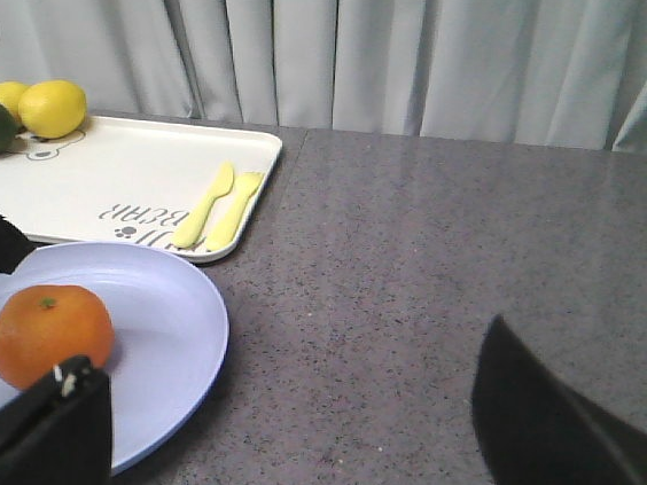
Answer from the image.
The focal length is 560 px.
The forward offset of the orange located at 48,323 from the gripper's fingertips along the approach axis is 20.1 cm.
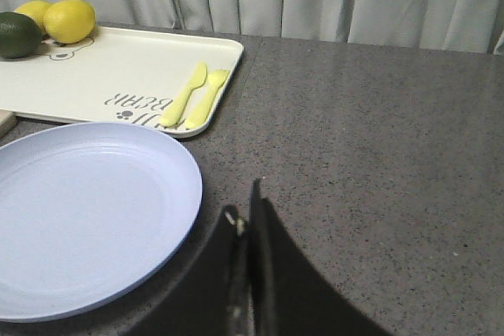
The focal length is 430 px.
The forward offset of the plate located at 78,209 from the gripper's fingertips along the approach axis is 24.5 cm.
